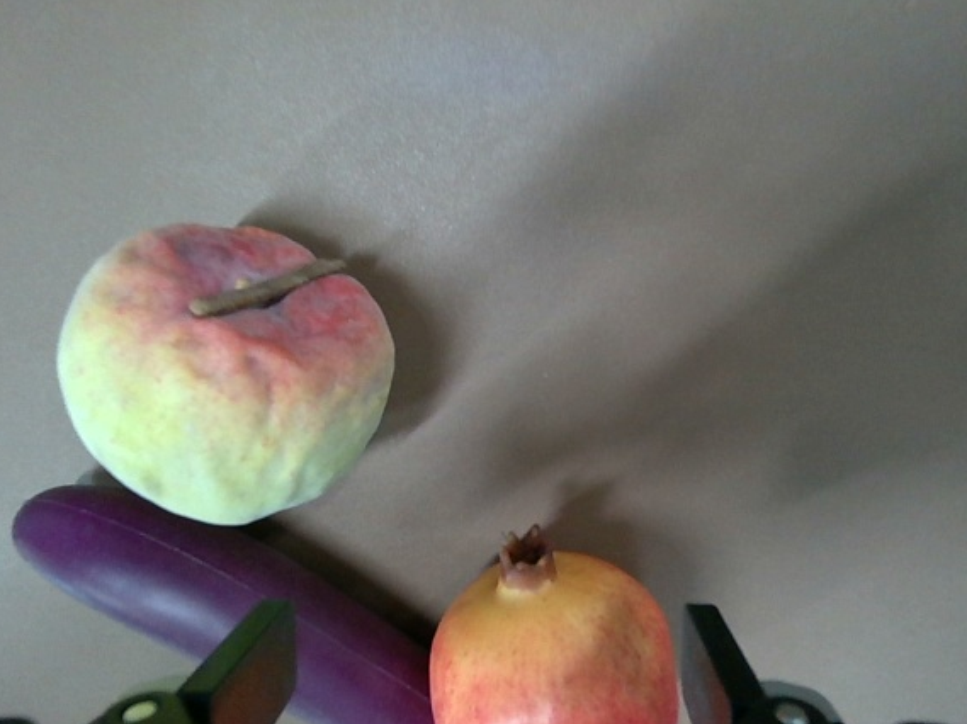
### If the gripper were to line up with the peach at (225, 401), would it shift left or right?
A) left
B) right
A)

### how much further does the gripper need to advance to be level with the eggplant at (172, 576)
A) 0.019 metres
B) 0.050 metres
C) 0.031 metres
C)

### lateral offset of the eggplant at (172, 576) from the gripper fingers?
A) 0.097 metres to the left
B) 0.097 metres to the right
A)

